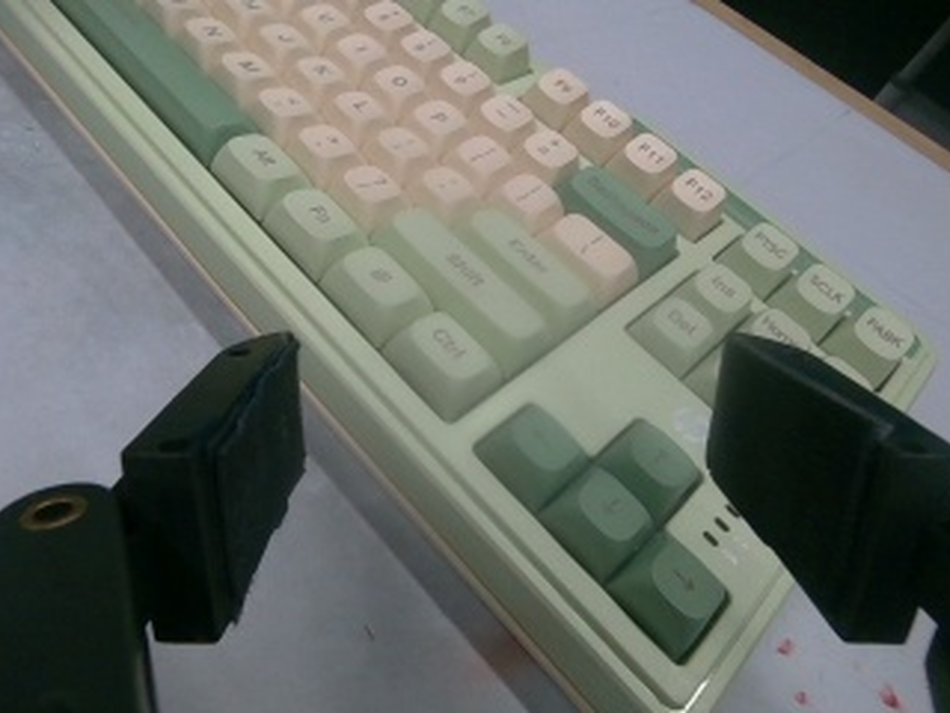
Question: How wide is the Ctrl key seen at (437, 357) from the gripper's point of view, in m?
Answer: 0.023 metres

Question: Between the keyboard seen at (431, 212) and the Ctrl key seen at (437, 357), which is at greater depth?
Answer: The keyboard

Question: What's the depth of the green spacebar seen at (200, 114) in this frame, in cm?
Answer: 16.8 centimetres

